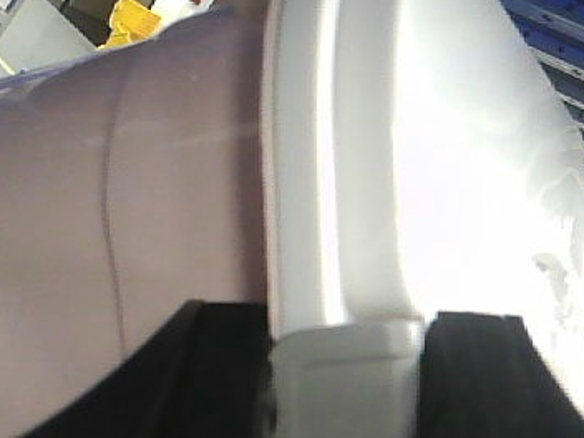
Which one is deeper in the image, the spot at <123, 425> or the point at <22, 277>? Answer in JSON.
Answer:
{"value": "point at <22, 277>"}
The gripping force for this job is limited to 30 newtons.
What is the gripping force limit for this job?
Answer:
The gripping force limit is 30 newtons.
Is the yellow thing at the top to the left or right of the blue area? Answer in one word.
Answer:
Left
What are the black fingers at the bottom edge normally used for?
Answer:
They are normally used for gripping and holding objects.
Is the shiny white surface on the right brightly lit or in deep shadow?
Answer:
It is brightly lit, with strong glare on it.
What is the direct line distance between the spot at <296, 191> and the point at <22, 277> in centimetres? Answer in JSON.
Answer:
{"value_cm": 7.6}
